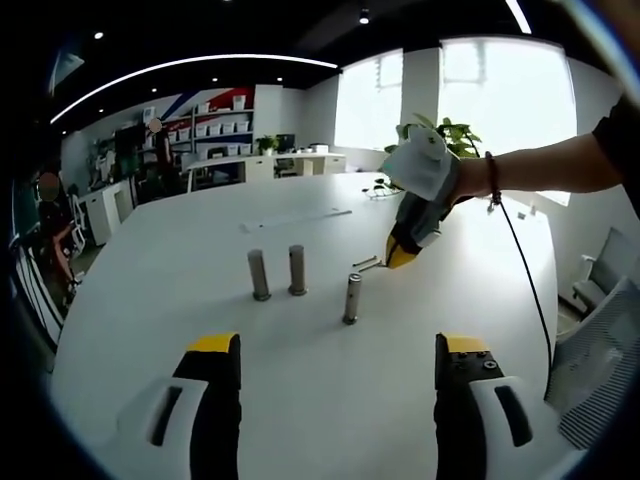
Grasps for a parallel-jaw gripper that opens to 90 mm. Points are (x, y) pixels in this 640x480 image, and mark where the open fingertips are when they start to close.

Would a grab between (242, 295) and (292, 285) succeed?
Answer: No

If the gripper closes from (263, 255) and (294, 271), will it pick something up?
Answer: No

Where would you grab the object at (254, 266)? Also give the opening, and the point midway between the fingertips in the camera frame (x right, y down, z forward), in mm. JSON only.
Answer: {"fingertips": [[242, 277], [273, 272]], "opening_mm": 40, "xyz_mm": [-92, 39, 248]}

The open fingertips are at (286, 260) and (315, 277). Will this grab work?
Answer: Yes

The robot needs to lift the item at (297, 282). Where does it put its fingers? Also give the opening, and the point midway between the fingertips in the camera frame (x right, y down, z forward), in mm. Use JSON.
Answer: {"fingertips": [[281, 270], [312, 269]], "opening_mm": 40, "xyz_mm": [-45, 34, 263]}

